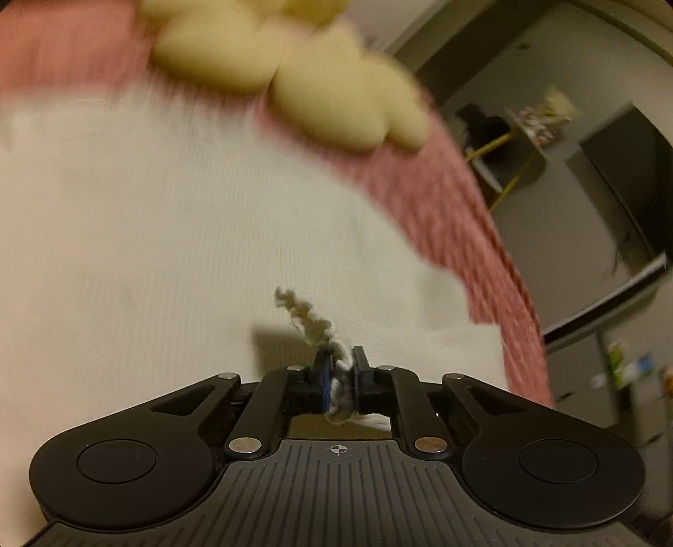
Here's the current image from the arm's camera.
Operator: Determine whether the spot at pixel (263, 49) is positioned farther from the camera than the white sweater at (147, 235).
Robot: Yes.
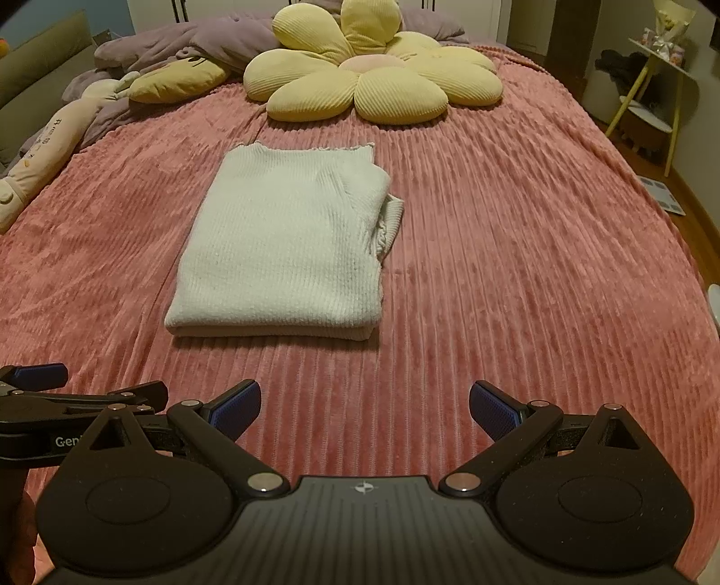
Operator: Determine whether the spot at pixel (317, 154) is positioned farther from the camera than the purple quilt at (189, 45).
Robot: No.
